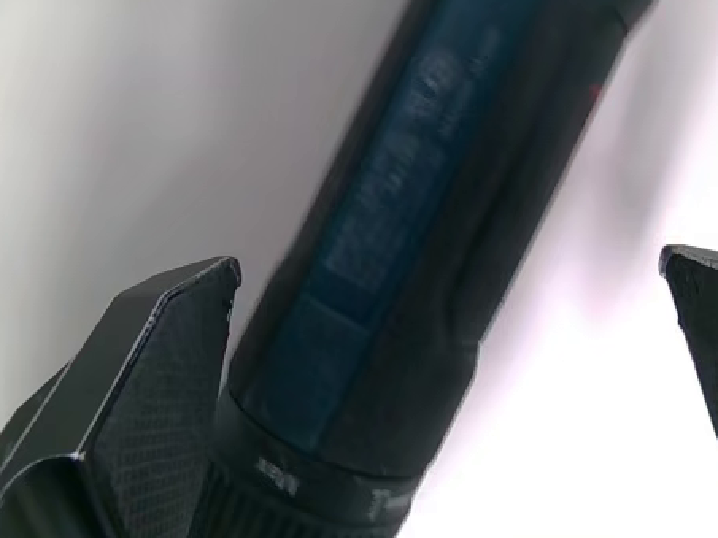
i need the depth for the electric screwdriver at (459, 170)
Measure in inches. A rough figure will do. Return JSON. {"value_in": 3}
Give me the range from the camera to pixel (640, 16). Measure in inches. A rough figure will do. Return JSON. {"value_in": 4}
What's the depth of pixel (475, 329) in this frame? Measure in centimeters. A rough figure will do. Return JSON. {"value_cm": 10}
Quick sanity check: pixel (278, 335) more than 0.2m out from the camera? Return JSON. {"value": false}
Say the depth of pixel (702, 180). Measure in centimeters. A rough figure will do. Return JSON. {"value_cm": 12}
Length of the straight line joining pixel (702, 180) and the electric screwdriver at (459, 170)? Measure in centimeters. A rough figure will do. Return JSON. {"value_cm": 6}
